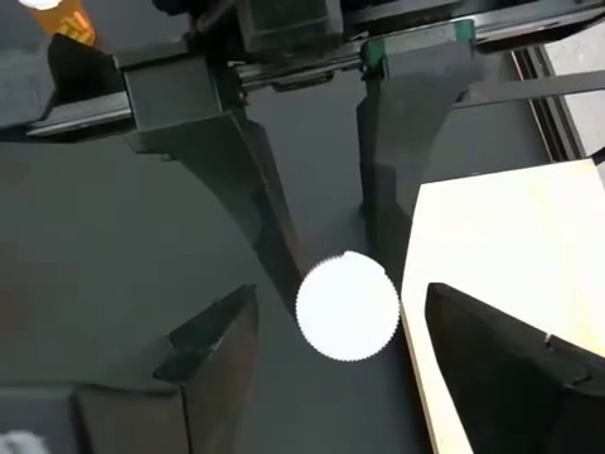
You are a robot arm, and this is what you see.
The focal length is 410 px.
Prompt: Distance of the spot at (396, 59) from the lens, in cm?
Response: 10 centimeters

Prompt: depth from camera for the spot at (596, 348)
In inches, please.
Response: 12 inches

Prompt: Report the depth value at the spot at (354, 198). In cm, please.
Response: 38 centimeters

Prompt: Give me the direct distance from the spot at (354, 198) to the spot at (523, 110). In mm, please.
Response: 202 millimeters

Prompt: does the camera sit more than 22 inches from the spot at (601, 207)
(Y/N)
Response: N

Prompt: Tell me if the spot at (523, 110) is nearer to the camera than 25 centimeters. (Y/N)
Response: N

